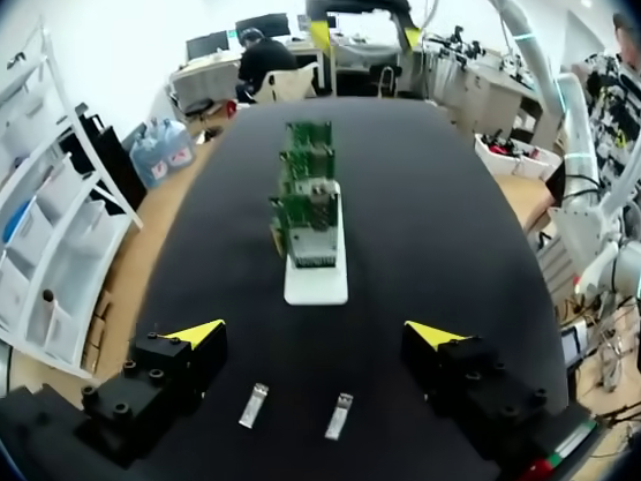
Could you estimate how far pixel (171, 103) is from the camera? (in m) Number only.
2.11
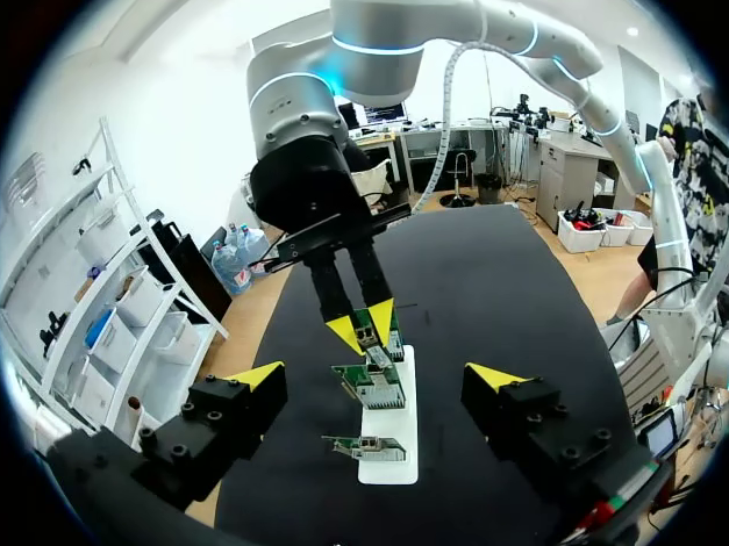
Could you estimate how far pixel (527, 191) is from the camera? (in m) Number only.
2.23
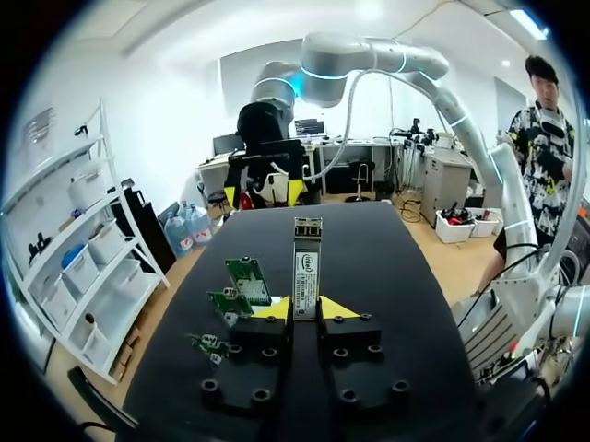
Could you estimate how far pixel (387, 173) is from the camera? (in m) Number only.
2.61
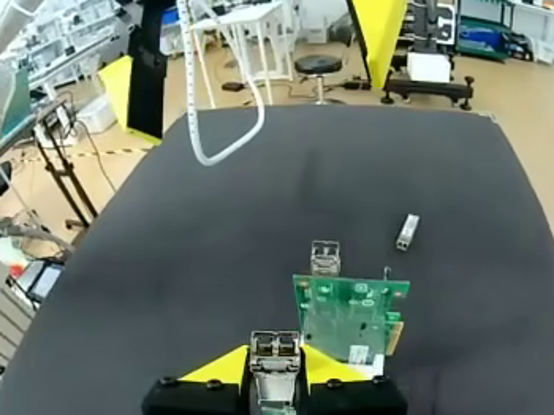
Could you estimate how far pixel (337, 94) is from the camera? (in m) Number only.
2.52
